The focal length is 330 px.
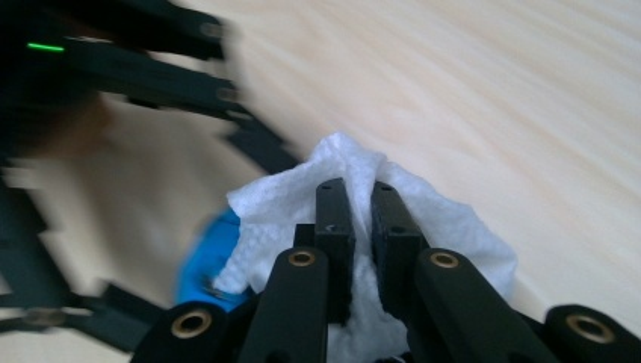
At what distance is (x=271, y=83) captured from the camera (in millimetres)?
189

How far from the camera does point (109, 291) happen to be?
0.337 ft

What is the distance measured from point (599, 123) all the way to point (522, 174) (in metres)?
0.05

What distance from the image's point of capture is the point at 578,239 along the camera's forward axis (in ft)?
0.42

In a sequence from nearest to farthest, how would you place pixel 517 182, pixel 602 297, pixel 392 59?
1. pixel 602 297
2. pixel 517 182
3. pixel 392 59

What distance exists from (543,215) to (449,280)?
0.327ft

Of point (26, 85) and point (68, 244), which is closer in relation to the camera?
point (26, 85)

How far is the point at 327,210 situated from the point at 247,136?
57 mm

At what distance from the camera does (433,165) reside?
0.15 metres

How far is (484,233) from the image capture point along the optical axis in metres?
0.09

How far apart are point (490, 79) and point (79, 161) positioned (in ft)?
0.75

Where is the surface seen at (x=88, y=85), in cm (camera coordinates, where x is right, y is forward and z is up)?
(-7.1, 9.9, 2.9)

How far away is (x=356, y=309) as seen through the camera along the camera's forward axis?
0.08m

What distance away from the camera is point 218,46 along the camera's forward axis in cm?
11.6

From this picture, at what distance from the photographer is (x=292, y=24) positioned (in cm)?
21.0

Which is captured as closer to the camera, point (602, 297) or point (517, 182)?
point (602, 297)

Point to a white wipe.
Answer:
(424, 220)

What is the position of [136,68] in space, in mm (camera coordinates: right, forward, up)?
(-57, 102, 35)
